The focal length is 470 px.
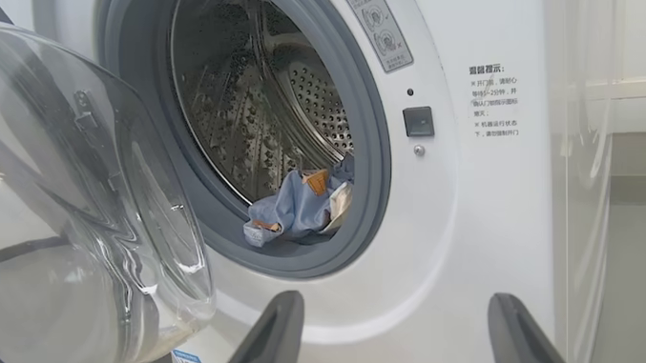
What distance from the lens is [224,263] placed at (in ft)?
1.806

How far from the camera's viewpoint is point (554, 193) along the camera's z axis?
11.57 inches

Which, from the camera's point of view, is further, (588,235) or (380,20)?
(588,235)

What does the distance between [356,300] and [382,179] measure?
14.8 centimetres

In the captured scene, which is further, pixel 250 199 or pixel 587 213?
pixel 250 199

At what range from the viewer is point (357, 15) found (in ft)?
1.079

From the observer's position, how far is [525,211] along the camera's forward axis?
303mm

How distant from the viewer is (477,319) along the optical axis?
14.31 inches

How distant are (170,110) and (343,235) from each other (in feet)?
0.841

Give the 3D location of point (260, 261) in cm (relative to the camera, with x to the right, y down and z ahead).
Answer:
(-6.9, 8.9, 51.7)

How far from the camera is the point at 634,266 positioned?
74.9 cm

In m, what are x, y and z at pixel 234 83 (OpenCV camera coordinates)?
(-0.123, -0.136, 0.684)

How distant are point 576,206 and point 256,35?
0.529 meters

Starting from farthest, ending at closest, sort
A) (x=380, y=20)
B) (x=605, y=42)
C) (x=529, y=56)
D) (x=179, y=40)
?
(x=179, y=40) → (x=605, y=42) → (x=380, y=20) → (x=529, y=56)

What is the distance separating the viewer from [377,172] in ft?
1.230

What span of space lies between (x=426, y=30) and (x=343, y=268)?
0.243 meters

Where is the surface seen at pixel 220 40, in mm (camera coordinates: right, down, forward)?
(-129, -178, 629)

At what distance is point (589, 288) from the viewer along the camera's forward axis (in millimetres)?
475

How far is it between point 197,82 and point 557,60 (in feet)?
1.421

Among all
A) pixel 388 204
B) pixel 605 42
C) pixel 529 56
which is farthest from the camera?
pixel 605 42

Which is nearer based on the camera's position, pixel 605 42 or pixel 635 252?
pixel 605 42

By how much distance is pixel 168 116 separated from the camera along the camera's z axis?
0.546 meters

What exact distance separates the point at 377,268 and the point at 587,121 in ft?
0.737
